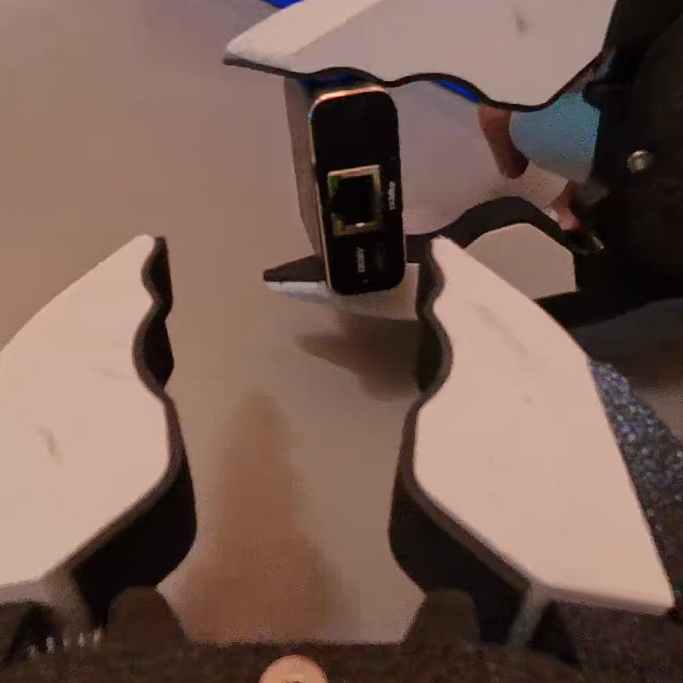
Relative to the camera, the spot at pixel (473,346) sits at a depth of 95 mm.
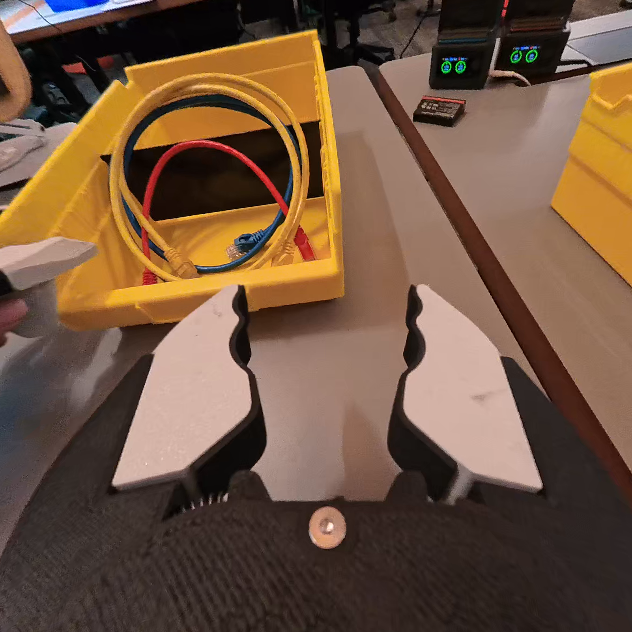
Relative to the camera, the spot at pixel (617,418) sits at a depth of 177 mm.
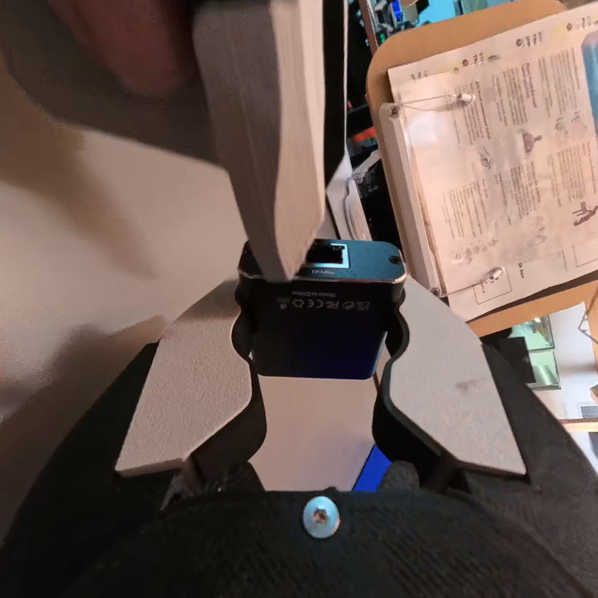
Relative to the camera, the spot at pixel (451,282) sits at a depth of 347 mm.
